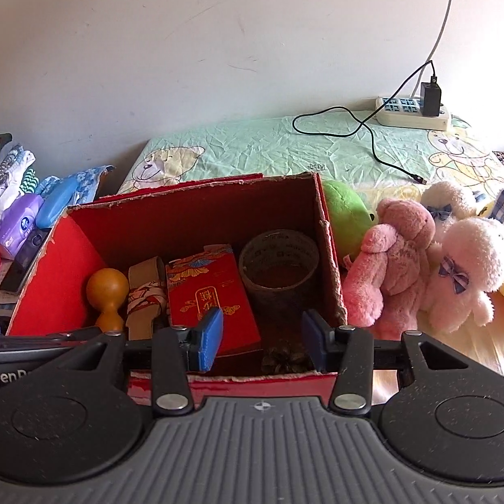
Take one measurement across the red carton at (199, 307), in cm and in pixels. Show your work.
True size: about 7.9 cm
Endpoints: (170, 317), (245, 293)
Apparent size = sqrt((245 - 170)^2 + (317 - 293)^2) = 79 px
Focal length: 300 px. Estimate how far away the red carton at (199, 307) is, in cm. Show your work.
Depth = focal length * true size / apparent size = 300 * 7.9 / 79 = 30.0 cm
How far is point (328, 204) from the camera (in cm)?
33.4
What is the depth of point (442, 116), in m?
0.518
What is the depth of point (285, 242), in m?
0.338
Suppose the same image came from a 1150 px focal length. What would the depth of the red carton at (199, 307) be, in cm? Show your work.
Depth = focal length * true size / apparent size = 1150 * 7.9 / 79 = 115.0 cm
